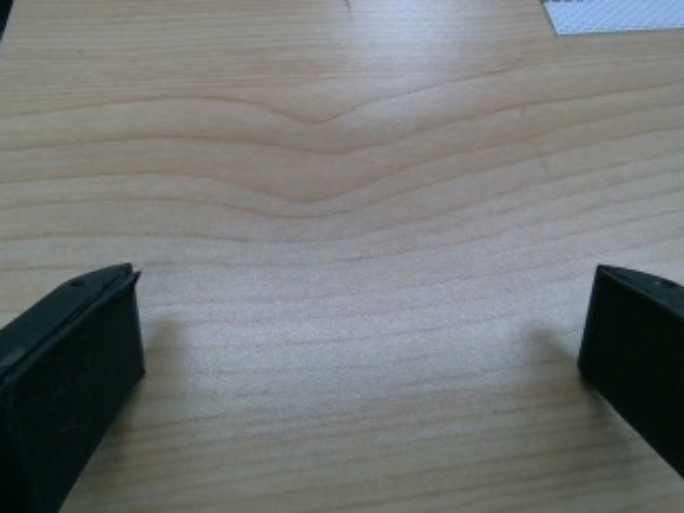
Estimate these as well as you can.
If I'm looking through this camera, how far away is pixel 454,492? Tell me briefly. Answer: Close to 92 mm.
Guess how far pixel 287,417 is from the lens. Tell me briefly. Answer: 97 mm.
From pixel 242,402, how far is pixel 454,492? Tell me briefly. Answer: I'd say 46 mm.
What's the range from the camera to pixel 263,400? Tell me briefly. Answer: 98 mm from the camera.
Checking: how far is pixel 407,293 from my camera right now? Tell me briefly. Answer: It's about 110 mm away.
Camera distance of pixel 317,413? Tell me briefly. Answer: 98 mm or so.
